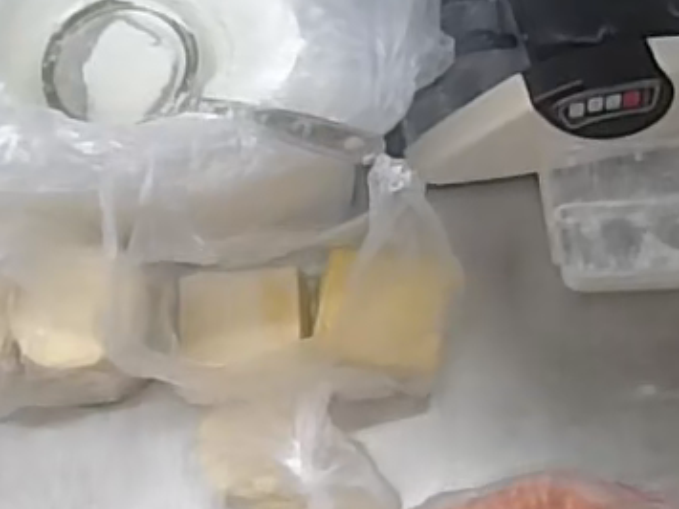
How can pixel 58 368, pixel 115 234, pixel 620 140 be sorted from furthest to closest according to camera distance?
pixel 620 140 > pixel 58 368 > pixel 115 234

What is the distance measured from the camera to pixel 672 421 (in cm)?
72.1

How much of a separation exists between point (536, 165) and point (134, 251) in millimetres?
303

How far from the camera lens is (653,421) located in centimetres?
72.3

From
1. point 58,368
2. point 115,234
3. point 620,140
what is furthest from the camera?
point 620,140

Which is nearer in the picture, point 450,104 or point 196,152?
point 196,152

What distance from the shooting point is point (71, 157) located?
60.1 centimetres

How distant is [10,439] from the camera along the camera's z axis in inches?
28.54

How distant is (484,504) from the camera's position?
0.605 meters

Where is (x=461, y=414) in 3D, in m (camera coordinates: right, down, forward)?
(0.083, 0.107, 0.723)

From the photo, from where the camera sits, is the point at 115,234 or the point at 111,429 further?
the point at 111,429

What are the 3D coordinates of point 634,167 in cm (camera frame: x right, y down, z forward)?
(21.9, -6.5, 77.7)

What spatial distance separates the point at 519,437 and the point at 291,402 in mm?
157

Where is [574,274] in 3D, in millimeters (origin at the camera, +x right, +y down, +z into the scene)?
(170, 15, 763)

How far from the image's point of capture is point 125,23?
0.736m

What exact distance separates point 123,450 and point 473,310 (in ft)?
0.828

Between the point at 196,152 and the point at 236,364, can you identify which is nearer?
the point at 196,152

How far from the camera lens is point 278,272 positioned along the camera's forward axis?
741 mm

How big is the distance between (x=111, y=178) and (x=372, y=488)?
24.2 centimetres

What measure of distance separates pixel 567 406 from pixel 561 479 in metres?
0.113

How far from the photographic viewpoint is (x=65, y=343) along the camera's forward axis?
26.03 inches

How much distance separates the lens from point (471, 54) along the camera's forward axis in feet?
2.535

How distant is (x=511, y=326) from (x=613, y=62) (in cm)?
19.8
